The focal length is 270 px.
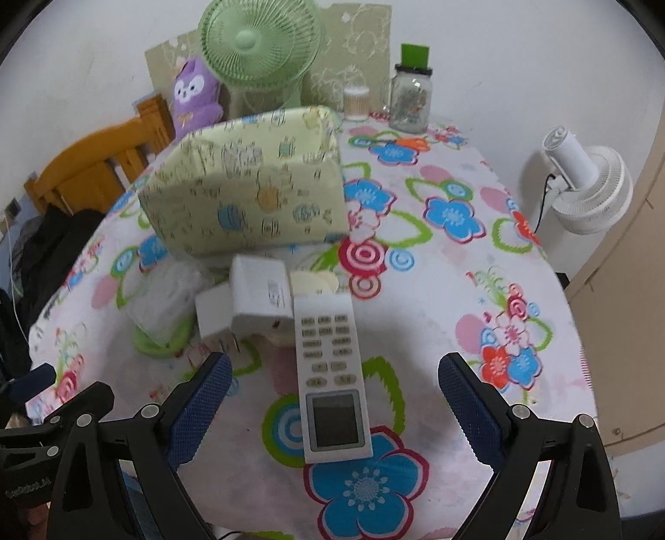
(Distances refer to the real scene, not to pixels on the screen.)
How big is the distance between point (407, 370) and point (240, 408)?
13.2cm

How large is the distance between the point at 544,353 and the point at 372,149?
0.387 meters

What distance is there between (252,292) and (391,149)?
0.354 metres

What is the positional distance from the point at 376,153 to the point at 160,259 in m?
0.354

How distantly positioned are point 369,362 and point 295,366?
0.188 ft

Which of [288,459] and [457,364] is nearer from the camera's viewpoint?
[457,364]

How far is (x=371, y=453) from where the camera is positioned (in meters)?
0.138

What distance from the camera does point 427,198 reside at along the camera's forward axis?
0.320 metres

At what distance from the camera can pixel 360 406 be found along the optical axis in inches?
6.08

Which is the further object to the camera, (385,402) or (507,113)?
(507,113)

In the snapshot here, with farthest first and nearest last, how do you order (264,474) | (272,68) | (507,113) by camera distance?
(507,113) → (272,68) → (264,474)

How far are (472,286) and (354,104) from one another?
44.4 centimetres

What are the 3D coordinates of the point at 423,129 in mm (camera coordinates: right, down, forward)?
(176, -277, 448)

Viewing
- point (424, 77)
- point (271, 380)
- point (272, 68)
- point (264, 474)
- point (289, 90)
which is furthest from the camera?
point (289, 90)

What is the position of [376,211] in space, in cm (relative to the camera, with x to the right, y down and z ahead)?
(5.1, -7.0, 30.5)

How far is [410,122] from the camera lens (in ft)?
1.426

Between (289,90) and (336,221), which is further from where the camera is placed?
(289,90)

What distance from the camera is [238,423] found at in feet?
0.544

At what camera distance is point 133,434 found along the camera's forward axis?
0.049 m

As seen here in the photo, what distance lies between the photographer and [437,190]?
0.332 meters

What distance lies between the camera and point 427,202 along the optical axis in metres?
0.315

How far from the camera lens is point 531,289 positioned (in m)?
0.226

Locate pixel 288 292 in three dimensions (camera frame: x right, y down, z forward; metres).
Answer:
(-0.033, 0.017, 0.200)
